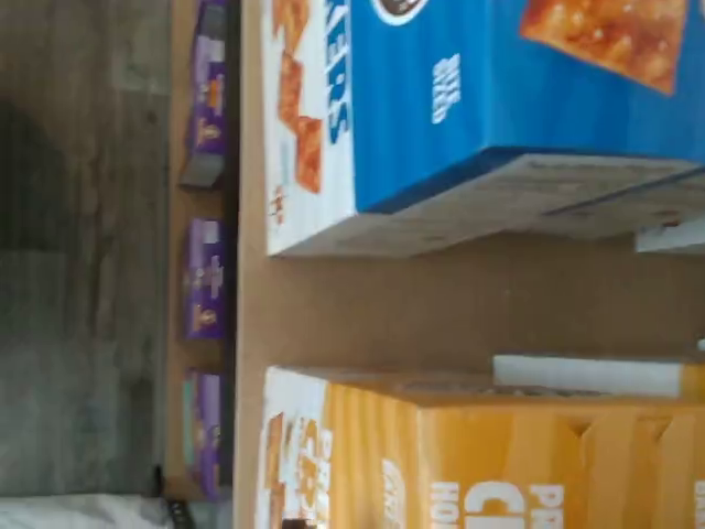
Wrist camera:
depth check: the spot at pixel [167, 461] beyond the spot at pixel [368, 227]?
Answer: Yes
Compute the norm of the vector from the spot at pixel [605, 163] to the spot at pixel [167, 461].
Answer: 89 centimeters
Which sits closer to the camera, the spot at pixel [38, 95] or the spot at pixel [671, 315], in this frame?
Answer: The spot at pixel [671, 315]
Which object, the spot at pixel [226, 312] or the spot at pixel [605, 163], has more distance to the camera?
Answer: The spot at pixel [226, 312]
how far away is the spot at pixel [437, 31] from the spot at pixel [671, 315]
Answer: 31 centimeters
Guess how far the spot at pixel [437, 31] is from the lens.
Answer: 15 centimeters
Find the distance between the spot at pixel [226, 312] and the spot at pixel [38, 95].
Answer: 77 centimeters
